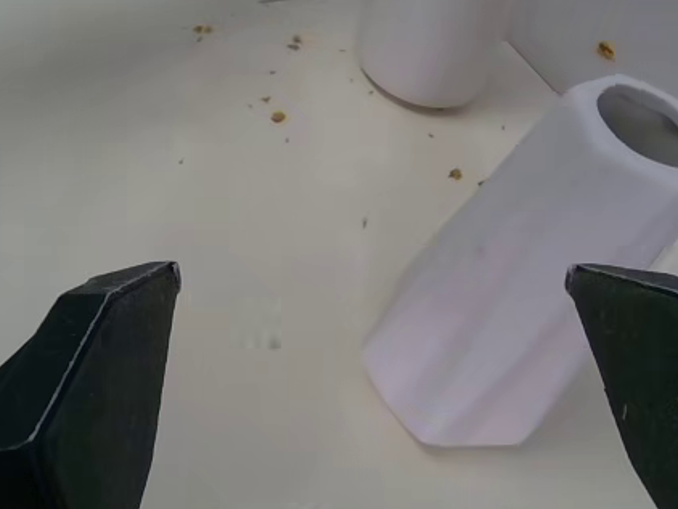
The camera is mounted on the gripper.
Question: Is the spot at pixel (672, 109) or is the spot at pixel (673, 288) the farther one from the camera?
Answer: the spot at pixel (672, 109)

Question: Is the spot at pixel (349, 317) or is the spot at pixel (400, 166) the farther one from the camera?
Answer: the spot at pixel (400, 166)

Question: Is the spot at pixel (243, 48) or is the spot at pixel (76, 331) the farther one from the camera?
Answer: the spot at pixel (243, 48)

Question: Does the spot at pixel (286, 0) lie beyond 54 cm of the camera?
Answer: no

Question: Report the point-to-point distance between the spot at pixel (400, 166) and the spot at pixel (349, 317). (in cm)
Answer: 10.5 cm

